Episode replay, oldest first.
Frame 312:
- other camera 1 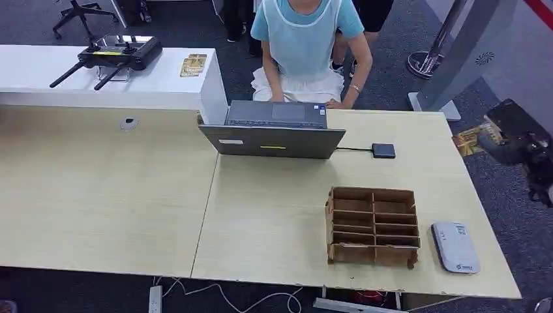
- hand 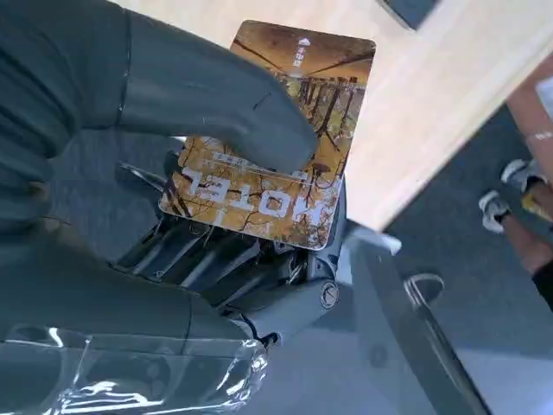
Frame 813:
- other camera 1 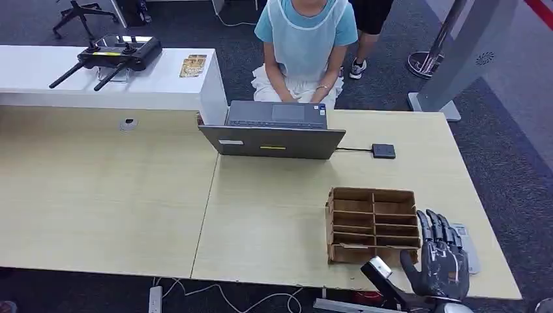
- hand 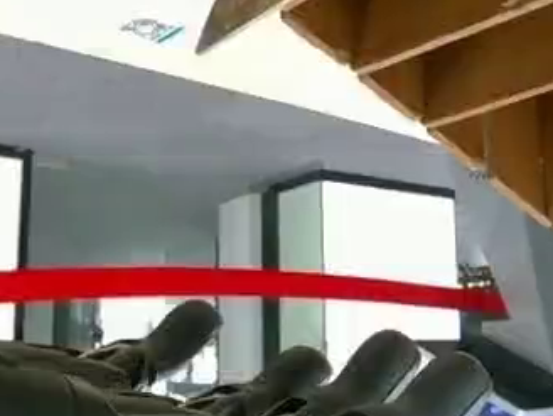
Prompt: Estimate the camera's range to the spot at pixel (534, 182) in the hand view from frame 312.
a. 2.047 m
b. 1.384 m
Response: b

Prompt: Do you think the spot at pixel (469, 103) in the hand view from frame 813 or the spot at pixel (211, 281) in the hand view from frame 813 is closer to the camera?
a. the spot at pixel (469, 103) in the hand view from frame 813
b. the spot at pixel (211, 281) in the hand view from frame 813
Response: a

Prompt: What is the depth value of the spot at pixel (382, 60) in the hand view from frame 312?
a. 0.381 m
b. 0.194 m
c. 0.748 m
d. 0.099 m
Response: a

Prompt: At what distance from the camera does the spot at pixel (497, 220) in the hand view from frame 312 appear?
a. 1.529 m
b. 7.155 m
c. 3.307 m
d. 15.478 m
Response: a

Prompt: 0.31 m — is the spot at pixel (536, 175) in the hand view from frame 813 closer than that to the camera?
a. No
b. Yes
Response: b

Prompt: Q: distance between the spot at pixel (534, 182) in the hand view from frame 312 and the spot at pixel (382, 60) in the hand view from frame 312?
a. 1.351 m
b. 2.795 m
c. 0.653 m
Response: a

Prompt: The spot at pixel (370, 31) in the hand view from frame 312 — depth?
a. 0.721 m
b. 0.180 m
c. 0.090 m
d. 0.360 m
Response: d

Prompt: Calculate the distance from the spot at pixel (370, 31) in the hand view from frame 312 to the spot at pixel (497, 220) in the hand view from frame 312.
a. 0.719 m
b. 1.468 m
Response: b

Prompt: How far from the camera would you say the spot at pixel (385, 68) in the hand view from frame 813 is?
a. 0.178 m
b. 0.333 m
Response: a

